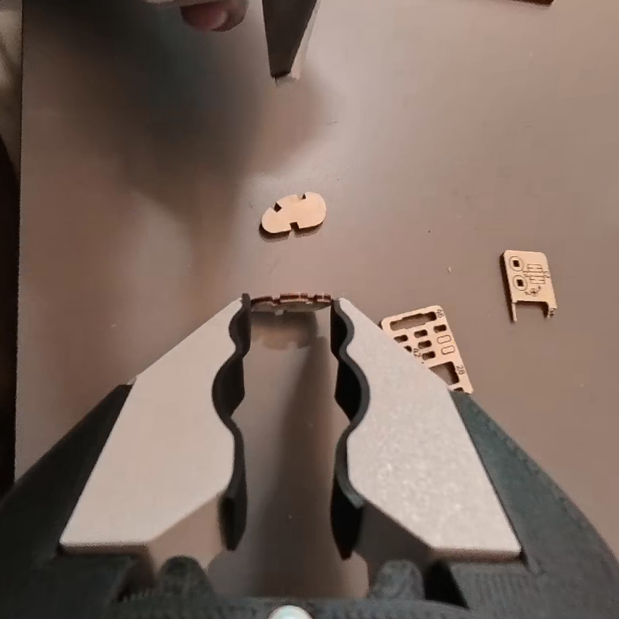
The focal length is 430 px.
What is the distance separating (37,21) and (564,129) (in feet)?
0.816

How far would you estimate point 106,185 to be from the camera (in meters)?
0.160

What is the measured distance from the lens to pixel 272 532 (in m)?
0.136

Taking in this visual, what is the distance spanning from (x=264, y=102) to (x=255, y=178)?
3.8 cm

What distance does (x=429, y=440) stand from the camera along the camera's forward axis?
0.080 m

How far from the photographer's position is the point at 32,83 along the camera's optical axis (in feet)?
0.544

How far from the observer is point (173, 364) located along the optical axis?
98 millimetres

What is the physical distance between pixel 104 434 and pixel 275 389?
0.257 feet

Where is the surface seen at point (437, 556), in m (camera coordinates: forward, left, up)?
(0.061, -0.019, -0.036)

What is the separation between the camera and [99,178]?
6.32 inches

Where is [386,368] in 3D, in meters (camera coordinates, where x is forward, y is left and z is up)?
(0.099, -0.017, -0.014)

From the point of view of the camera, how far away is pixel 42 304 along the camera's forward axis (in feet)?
0.462

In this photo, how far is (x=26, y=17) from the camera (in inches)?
6.86

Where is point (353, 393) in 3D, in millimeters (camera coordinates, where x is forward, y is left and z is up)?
(103, -10, -21)

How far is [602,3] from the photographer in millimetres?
278
